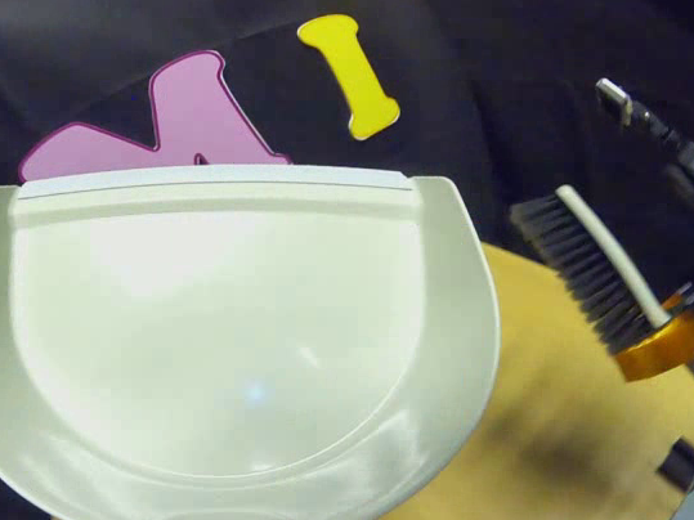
Prompt: Find how much deeper the spot at pixel (23, 85) is than the spot at pixel (97, 332) in this image. Use inches. Answer in JSON.
Response: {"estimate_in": 13.7}

Prompt: Give me the depth of the spot at pixel (240, 465). Use inches. Answer in JSON.
Response: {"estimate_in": 4.9}

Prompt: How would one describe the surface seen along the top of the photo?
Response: A dark, black cloth-like surface

Prompt: Looking at this photo, what's the depth of the pale dustpan at (214, 325)? Use inches. Answer in JSON.
Response: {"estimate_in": 5.7}

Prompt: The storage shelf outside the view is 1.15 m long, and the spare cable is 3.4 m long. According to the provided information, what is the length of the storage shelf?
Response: The storage shelf is 1.15 m long.

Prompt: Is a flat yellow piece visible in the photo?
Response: Yes, a flat yellow piece is visible.

Prompt: For the log: distance between the pale dustpan at (214, 325) and the spot at pixel (447, 161)? Use inches. Answer in JSON.
Response: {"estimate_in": 30.6}

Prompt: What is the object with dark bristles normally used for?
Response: It is normally used for sweeping or brushing away dirt and debris.

